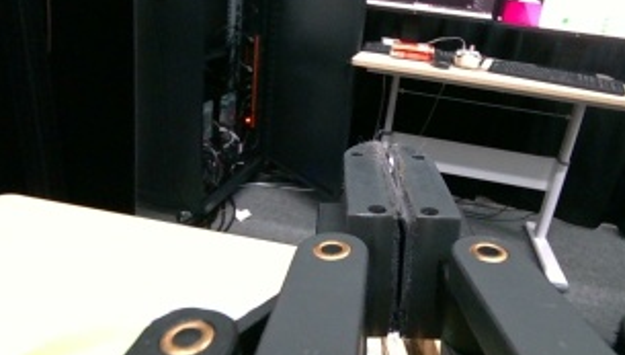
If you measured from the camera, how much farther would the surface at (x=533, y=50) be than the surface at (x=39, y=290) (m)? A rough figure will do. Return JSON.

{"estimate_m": 1.3}

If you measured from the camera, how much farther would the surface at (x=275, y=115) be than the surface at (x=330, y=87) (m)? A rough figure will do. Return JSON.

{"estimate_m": 0.3}

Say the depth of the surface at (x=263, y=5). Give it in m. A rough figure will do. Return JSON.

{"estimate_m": 1.9}

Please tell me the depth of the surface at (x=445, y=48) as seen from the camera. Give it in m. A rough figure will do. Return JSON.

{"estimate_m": 1.8}

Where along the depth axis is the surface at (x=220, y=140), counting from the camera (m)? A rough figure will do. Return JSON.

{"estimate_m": 1.9}

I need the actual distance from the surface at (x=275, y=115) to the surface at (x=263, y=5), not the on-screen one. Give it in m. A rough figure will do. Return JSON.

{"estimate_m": 0.5}

